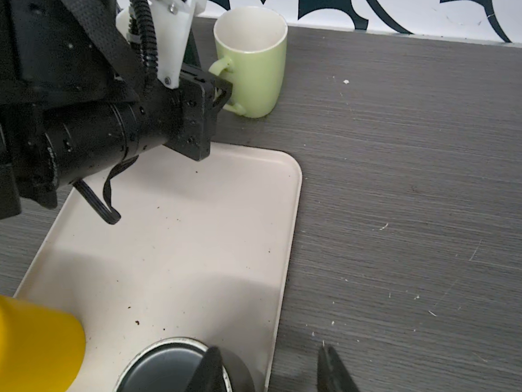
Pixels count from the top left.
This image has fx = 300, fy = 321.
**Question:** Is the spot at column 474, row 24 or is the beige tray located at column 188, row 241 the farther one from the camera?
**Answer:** The spot at column 474, row 24

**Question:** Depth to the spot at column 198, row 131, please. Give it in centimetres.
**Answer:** About 26.0 cm

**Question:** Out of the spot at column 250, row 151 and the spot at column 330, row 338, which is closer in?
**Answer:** The spot at column 330, row 338

